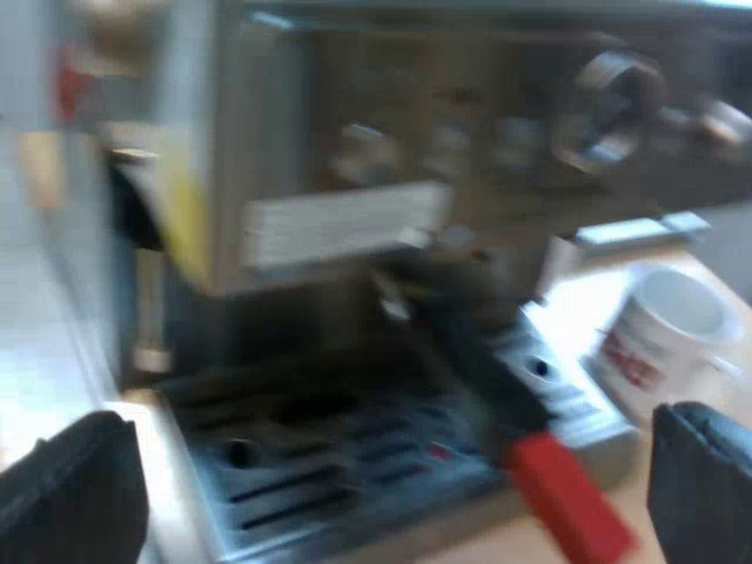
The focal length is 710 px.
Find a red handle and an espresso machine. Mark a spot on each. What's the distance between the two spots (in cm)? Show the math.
Red handle: pixel (552, 481), depth ≈ 24.2 cm
Espresso machine: pixel (346, 149), depth ≈ 20.9 cm
Gap in the image plane ≈ 12.5 cm
Depth gap = 24.2 - 20.9 = 3.3 cm
Straight-line distance = √(gap in the image plane² + depth gap²) = √(12.5² + 3.3²) = 12.9 cm
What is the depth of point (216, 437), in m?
0.38
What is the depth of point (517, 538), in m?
0.45
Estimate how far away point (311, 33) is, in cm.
18.0
